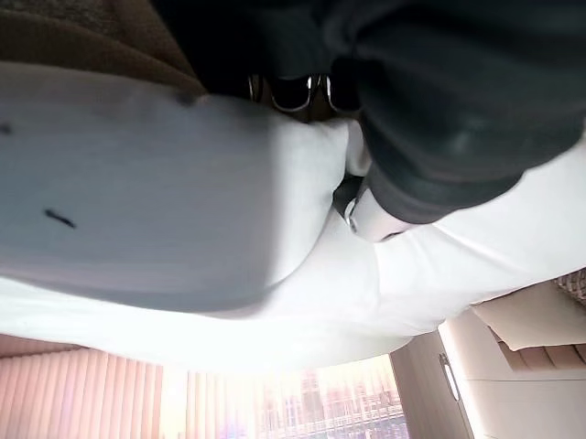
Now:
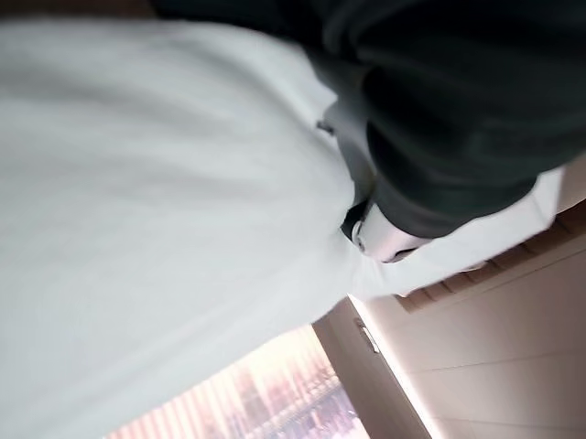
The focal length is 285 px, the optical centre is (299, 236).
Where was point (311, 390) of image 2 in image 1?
[371, 408]
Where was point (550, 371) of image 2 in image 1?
out of view
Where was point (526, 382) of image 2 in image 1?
out of view
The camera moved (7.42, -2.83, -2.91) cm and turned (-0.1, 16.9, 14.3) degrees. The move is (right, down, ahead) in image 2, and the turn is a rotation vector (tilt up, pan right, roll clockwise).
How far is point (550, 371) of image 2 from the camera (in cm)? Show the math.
Same point in image 1: out of view, so can't triangulate
Estimated depth ≈ 103.8 cm
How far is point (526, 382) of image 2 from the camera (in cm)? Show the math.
Same point in image 1: out of view, so can't triangulate
Estimated depth ≈ 112.0 cm
